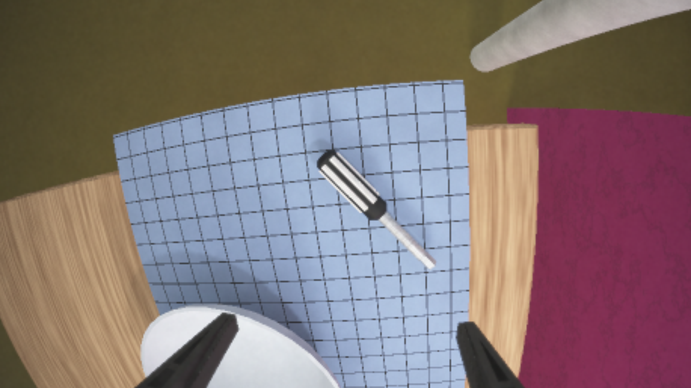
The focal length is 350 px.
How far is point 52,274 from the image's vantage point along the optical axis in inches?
10.74

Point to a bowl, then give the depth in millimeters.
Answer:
(257, 387), 261 millimeters

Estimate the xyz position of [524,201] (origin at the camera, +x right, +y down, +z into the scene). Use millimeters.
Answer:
(116, 4, 204)

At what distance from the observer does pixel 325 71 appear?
3.370 feet

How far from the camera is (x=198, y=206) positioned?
0.757 feet

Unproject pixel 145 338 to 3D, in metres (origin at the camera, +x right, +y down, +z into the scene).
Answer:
(-0.153, 0.104, 0.215)

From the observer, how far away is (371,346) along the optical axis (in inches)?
9.51

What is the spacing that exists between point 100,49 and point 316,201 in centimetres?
144.3

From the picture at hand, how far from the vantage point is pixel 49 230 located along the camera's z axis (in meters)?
0.259

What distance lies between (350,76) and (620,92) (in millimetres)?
946

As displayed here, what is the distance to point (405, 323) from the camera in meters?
0.234

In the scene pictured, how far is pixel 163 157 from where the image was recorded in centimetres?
22.6

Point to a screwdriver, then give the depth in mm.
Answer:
(367, 201), 201 mm

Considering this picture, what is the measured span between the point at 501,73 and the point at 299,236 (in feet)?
3.228

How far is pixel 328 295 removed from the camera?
0.771 ft
